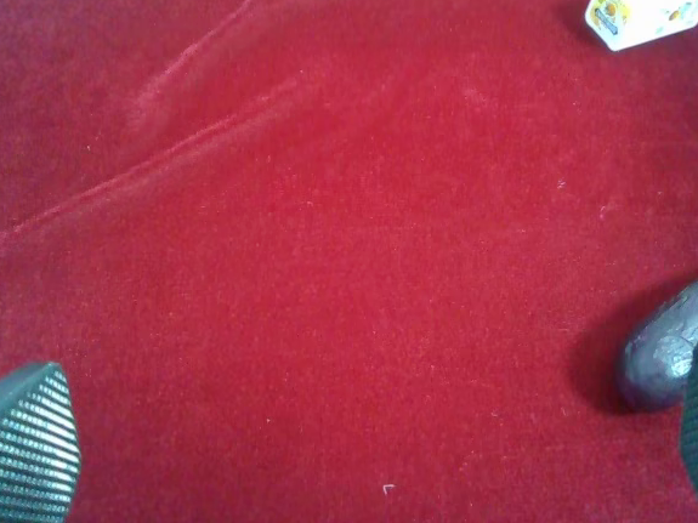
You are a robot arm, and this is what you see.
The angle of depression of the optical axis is 57°.
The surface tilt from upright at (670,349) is 73°.
